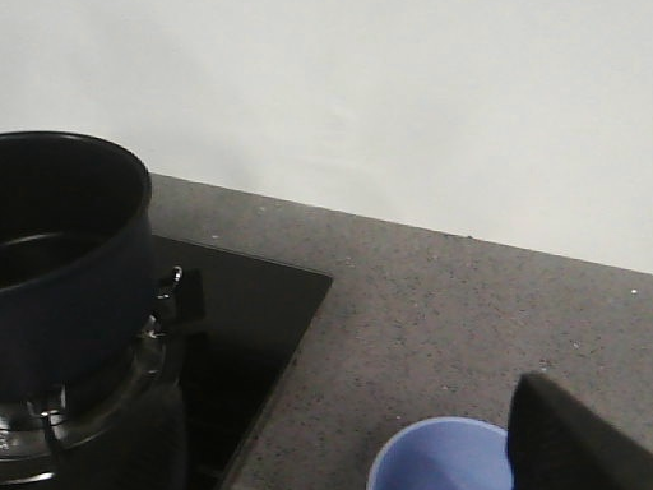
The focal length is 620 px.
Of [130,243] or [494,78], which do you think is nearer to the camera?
[130,243]

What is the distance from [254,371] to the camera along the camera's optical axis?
44.5cm

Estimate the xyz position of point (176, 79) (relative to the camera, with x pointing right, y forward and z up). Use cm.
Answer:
(-13.9, 59.1, 15.3)

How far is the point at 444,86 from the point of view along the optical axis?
1.694 ft

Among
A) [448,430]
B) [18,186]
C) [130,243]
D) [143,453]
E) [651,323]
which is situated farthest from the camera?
[651,323]

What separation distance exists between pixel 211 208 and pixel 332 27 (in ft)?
0.683

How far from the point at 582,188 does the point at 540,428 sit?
47.8 cm

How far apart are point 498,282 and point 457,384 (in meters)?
0.123

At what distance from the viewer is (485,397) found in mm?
433

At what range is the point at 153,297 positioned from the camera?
1.314 ft

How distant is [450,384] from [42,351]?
0.865ft

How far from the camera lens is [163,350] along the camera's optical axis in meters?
0.449

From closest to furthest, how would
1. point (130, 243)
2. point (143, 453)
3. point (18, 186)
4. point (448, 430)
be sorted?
point (143, 453), point (448, 430), point (130, 243), point (18, 186)

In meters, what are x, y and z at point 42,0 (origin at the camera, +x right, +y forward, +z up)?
(-0.257, 0.586, 0.222)

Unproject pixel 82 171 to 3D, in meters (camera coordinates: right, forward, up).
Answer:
(-0.164, 0.431, 0.049)

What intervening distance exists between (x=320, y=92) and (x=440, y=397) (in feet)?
0.928

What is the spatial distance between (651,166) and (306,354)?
1.039 ft

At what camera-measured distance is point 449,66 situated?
0.507m

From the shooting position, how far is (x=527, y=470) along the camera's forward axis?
0.104 metres

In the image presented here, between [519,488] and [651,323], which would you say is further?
[651,323]

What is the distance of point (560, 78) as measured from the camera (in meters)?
0.486

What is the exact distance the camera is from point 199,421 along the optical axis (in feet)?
1.349

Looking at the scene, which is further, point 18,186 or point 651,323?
point 651,323
